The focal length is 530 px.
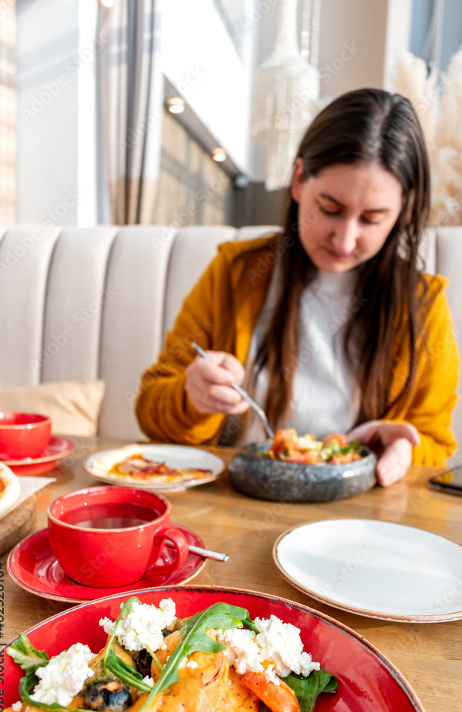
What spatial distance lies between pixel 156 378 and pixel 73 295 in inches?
25.8

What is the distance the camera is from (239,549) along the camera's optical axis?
0.60 m

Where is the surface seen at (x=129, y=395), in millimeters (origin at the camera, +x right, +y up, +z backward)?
(-344, -135, -1783)

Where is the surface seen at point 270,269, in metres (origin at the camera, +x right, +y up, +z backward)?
(0.11, 0.24, -1.48)

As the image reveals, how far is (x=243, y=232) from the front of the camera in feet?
6.06

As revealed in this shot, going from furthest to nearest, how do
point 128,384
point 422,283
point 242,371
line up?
point 128,384, point 422,283, point 242,371

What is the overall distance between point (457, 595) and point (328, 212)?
860 mm

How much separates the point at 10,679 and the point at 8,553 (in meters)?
0.27

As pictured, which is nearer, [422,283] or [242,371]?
[242,371]

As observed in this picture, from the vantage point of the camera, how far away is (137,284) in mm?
1820

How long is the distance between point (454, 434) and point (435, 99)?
53.0 inches

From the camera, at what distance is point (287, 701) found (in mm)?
318

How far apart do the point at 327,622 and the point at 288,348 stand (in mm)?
1024

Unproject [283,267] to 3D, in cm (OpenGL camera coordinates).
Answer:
(15, 24, -145)

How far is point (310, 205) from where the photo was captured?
119 centimetres

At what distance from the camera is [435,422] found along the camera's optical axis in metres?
1.27

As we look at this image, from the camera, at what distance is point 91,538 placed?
449 mm

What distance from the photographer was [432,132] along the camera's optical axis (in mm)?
2010

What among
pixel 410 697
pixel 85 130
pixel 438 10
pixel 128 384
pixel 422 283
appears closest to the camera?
pixel 410 697

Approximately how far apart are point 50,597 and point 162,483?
33cm

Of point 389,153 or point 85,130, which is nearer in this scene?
point 389,153

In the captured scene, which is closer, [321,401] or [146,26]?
[321,401]

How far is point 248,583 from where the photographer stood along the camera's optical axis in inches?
20.5
